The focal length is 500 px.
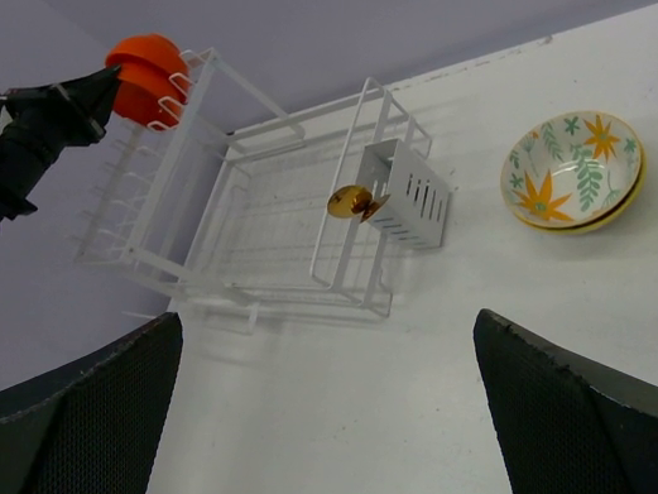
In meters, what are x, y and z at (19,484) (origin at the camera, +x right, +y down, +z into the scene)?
(-0.044, 0.034, 0.071)

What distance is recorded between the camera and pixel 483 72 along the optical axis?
2.161 ft

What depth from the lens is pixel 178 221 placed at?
1.00 m

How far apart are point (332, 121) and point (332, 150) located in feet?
0.23

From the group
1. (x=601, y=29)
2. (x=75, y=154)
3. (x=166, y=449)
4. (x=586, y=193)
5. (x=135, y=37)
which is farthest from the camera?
(x=75, y=154)

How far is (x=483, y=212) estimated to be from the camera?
1.858 ft

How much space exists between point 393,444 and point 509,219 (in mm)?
271

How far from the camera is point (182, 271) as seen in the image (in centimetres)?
61.0

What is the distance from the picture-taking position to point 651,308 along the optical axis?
0.41 metres

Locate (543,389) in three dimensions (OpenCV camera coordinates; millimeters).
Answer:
(43, 29, 99)

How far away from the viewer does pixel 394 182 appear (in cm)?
51.6

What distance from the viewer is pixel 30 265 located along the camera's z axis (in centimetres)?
81.2

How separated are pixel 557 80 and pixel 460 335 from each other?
0.32 metres

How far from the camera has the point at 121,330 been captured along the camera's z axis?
91.6 centimetres

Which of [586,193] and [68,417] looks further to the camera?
[586,193]

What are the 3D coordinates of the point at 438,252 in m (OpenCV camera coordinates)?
(0.129, 0.006, 0.583)

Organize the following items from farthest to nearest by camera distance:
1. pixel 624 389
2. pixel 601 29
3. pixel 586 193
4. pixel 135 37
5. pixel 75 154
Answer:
pixel 75 154
pixel 135 37
pixel 601 29
pixel 586 193
pixel 624 389

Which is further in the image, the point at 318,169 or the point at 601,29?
the point at 318,169

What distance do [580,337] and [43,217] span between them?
81.3 centimetres

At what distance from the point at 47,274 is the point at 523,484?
886 millimetres

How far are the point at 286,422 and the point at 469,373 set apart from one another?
253mm

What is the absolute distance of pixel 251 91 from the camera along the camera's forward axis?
0.69 metres

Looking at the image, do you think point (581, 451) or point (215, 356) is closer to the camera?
point (581, 451)
